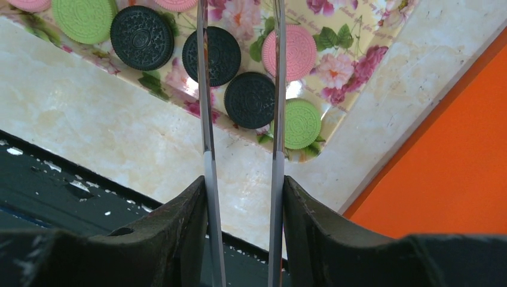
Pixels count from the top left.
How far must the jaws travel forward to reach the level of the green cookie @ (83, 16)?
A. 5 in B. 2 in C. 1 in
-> A
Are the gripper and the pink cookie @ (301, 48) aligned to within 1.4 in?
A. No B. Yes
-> A
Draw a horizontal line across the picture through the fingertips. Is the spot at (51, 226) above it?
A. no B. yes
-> A
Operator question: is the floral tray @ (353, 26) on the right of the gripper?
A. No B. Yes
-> B
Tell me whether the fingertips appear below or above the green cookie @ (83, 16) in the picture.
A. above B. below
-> B
